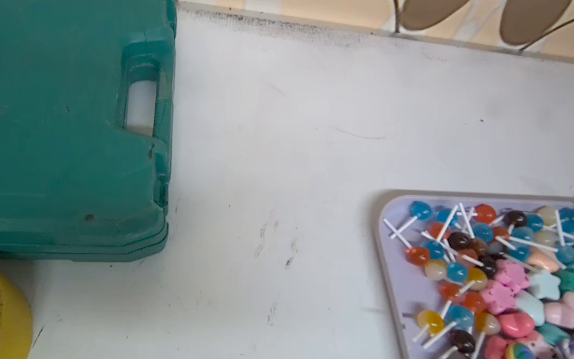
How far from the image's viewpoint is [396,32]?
50.1 cm

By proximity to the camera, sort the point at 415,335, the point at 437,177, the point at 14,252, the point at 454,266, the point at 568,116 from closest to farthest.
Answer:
the point at 14,252 → the point at 415,335 → the point at 454,266 → the point at 437,177 → the point at 568,116

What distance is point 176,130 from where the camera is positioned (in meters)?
0.313

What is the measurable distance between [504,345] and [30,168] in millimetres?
337

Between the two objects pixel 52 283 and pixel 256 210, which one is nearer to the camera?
pixel 52 283

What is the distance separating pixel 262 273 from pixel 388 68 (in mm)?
271

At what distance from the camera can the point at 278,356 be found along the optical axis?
0.808ft

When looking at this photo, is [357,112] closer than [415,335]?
No

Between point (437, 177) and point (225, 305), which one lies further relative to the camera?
point (437, 177)

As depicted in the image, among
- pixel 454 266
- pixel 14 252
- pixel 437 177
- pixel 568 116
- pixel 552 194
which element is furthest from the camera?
pixel 568 116

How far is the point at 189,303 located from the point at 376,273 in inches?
5.78

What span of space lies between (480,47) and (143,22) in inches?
16.39

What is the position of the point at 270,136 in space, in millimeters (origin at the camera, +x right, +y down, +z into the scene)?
(-19, -38, 340)

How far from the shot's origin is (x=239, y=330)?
0.246 metres

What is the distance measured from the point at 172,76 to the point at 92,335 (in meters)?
0.200

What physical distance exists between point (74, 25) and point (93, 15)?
19mm

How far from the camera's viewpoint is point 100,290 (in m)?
0.229

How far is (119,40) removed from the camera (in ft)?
0.910

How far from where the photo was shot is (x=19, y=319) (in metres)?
0.185

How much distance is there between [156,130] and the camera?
0.854 ft

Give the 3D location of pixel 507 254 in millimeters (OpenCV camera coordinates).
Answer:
(167, 56, 330)

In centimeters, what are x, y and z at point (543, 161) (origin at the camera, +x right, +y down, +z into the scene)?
(24.0, -1.6, 41.5)

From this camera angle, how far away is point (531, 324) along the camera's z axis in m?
0.295
